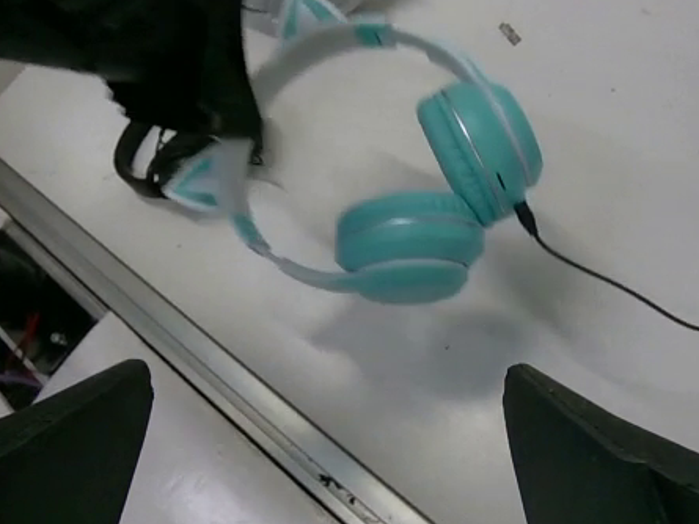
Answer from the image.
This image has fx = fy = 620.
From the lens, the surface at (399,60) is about 0.60 m away.
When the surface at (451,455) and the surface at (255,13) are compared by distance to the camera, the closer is the surface at (451,455).
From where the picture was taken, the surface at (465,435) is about 0.43 m away.
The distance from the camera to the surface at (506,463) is 0.42 m.
